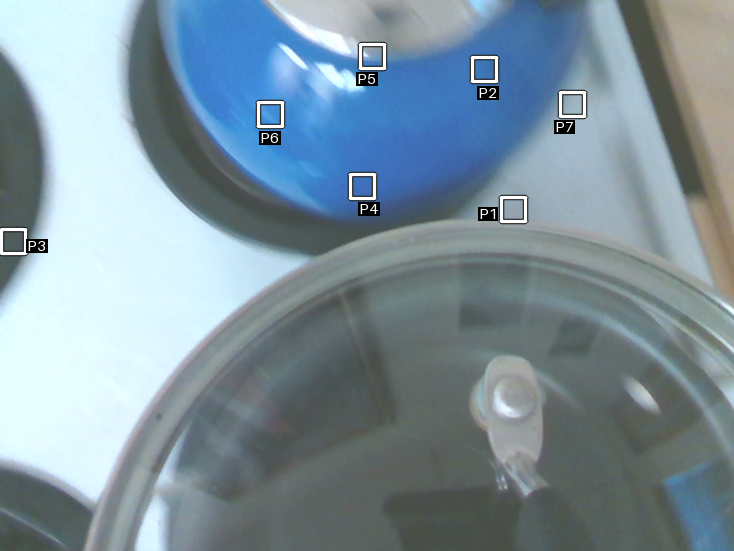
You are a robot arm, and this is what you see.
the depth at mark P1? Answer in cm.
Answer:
38.3
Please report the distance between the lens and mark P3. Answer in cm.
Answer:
36.5
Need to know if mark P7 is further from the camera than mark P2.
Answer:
yes
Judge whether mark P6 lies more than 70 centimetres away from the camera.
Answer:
no
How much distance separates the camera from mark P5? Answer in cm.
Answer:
26.1
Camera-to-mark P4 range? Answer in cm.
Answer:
29.7
